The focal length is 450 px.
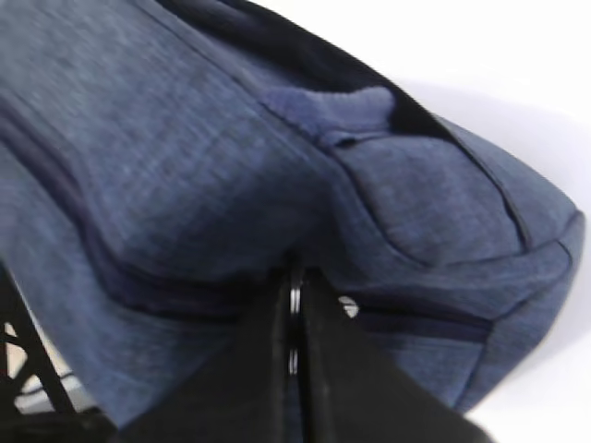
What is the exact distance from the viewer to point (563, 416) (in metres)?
0.230

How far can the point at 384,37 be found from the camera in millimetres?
308

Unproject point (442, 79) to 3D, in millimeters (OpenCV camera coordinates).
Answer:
(91, -78, 285)

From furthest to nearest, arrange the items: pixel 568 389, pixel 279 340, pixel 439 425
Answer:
pixel 568 389, pixel 279 340, pixel 439 425

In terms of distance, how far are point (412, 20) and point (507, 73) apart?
73 mm

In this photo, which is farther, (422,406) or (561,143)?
(561,143)

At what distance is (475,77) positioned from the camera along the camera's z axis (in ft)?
0.908

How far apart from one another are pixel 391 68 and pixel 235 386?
0.887ft

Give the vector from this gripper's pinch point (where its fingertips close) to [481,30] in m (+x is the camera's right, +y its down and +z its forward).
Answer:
(0.114, -0.132, 0.158)

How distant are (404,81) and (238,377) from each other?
26.1cm

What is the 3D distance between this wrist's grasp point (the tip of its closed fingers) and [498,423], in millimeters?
186

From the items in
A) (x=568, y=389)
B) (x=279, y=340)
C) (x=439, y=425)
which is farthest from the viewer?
(x=568, y=389)

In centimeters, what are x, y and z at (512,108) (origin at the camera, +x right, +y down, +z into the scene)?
(12.4, -5.6, 26.4)

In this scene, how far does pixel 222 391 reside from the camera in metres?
0.067

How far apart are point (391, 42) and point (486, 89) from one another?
71 mm

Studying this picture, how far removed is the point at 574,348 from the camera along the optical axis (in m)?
0.233

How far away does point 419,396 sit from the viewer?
67 millimetres

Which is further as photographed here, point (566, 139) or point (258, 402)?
point (566, 139)

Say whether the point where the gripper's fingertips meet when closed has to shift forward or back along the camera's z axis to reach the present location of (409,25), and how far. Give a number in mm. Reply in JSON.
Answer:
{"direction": "forward", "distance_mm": 181}

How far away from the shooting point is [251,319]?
90 millimetres

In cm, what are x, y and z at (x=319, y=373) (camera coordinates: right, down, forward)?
(0.3, 2.7, 7.3)

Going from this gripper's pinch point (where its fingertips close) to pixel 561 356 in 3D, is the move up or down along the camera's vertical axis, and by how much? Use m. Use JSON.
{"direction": "down", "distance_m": 0.053}

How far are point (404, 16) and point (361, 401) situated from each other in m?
0.292

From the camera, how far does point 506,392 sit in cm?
24.4

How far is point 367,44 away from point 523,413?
0.242 meters

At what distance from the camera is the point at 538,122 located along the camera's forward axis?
25.7 centimetres
